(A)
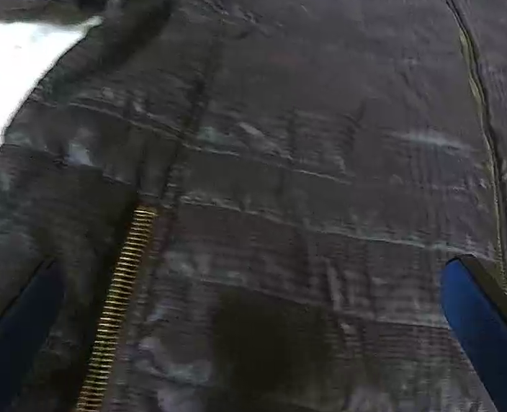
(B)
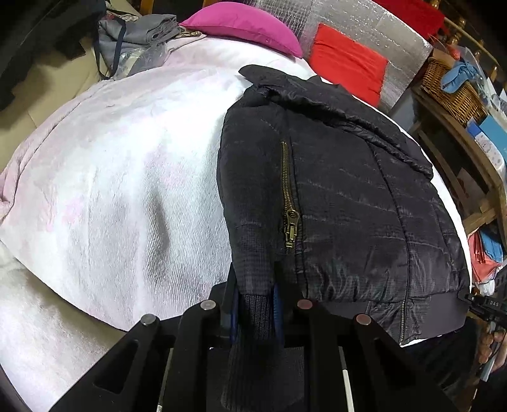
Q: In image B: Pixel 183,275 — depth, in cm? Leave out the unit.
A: 14.2
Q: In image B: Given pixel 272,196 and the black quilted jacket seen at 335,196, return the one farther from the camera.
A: black quilted jacket seen at 335,196
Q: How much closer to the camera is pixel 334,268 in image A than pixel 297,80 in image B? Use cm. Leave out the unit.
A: 11.7
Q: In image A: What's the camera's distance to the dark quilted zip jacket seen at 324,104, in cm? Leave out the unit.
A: 23.1
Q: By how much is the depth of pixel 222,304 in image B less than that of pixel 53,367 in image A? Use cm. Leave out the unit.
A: 6.6
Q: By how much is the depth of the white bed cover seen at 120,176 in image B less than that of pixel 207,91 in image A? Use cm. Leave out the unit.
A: 6.0
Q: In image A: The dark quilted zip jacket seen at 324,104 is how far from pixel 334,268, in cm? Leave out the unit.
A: 9.4
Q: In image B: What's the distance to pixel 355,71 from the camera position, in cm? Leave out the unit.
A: 59.3
